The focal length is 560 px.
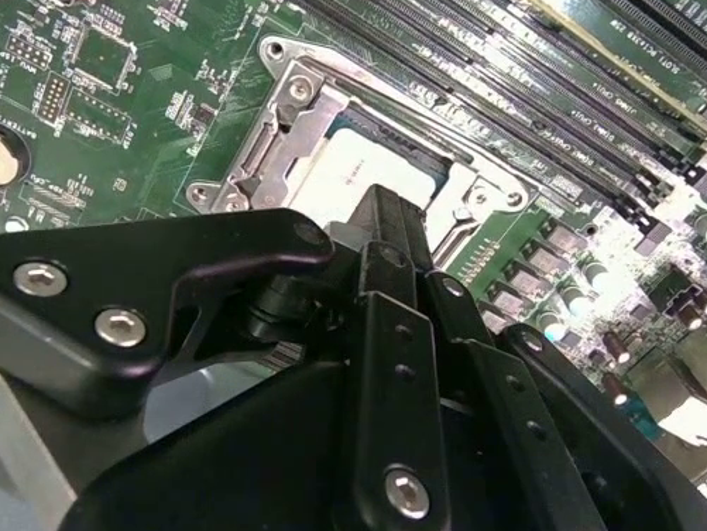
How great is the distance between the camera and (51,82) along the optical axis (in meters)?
0.177

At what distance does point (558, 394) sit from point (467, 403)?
0.024 metres

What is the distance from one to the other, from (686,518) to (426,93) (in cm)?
13.3

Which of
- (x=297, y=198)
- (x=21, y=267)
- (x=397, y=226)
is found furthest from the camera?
(x=297, y=198)

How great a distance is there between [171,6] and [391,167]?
0.276ft

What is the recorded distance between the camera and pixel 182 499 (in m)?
0.061

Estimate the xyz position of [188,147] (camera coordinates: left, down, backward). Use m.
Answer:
(0.056, -0.040, -0.188)

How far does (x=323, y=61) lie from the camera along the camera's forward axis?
17.2 centimetres

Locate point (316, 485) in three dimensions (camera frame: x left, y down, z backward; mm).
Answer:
(5, 27, -70)

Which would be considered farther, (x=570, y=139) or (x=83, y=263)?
(x=570, y=139)

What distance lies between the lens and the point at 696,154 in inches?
6.93

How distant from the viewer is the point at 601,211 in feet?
0.658

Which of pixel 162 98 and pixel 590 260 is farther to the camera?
pixel 590 260

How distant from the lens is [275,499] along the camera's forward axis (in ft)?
0.216

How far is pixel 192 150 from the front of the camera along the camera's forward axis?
0.620 feet

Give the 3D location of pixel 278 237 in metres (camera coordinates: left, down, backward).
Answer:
(0.015, -0.005, -0.109)

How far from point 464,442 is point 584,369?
168mm

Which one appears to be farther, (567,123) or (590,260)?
(590,260)

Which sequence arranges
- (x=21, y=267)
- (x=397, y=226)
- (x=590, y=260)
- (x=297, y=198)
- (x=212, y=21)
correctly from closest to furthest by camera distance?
1. (x=21, y=267)
2. (x=397, y=226)
3. (x=212, y=21)
4. (x=297, y=198)
5. (x=590, y=260)

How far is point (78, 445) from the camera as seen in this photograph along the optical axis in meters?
0.068

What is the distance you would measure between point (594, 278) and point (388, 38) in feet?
0.371

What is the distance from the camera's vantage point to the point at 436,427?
0.078m

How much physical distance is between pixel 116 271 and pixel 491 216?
5.84 inches
